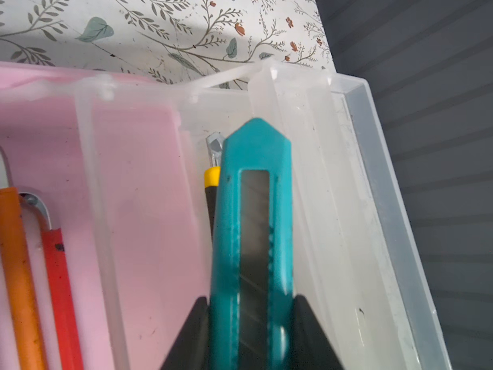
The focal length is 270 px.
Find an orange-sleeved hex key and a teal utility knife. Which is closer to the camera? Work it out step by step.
Orange-sleeved hex key: pixel (6, 206), depth ≈ 14.9 cm
Teal utility knife: pixel (252, 287), depth ≈ 8.2 cm
Compare the depths: 8.2 < 14.9
Closer: teal utility knife
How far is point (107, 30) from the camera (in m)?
0.235
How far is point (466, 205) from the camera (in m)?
0.421
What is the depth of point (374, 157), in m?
0.226
